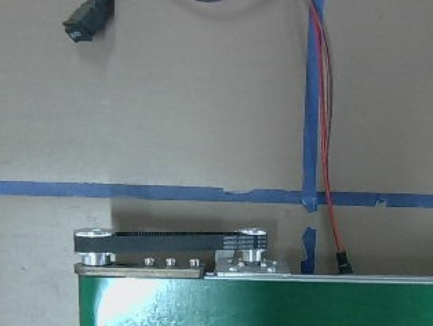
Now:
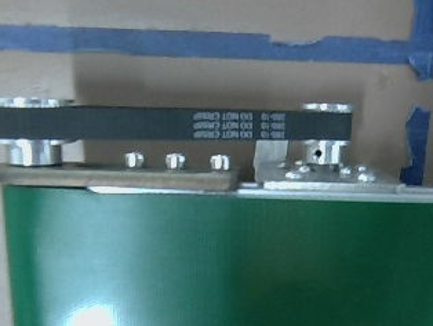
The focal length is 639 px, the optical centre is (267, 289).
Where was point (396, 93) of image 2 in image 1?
[296, 220]
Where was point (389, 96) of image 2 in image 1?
[292, 220]
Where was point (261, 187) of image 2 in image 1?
[216, 275]
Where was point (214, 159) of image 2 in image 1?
[191, 261]
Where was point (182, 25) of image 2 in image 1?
[173, 183]
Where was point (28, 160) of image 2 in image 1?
[93, 263]
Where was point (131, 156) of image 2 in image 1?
[147, 260]
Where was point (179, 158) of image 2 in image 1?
[173, 260]
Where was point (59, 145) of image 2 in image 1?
[110, 255]
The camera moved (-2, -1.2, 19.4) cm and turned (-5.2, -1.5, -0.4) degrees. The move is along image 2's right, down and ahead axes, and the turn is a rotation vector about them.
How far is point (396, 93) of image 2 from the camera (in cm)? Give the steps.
Match in image 1: (296, 220)
Lens distortion: small
With the camera's turn undone = (296, 220) rotated by (5.2, 1.5, 0.4) degrees = (314, 161)
Shift in x = 314 − 396 = -82 px
Pixels from centre = 314 − 267 = 47 px
Depth = (focal length × move right − pixels from centre × move ahead) / shift = (639 × (-2) − 47 × 19.4) / (-82) = (-1278 − 911.8) / (-82) = -2189.8 / (-82) = 26.7 cm
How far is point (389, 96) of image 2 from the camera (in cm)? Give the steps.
Match in image 1: (292, 220)
Lens distortion: small
With the camera's turn undone = (292, 220) rotated by (5.2, 1.5, 0.4) degrees = (310, 161)
Shift in x = 310 − 389 = -79 px
Pixels from centre = 310 − 267 = 43 px
Depth = (focal length × move right − pixels from centre × move ahead) / shift = (639 × (-2) − 43 × 19.4) / (-79) = (-1278 − 834.2) / (-79) = -2112.2 / (-79) = 26.7 cm
